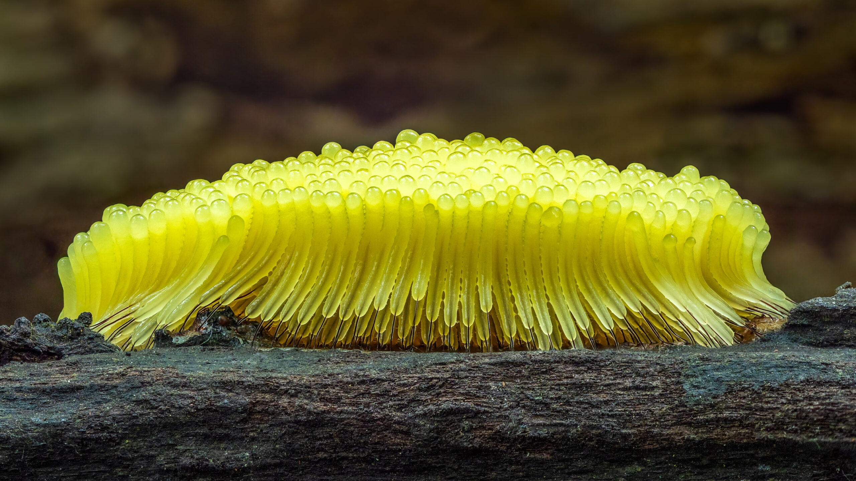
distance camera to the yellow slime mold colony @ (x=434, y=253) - 0.03 metres
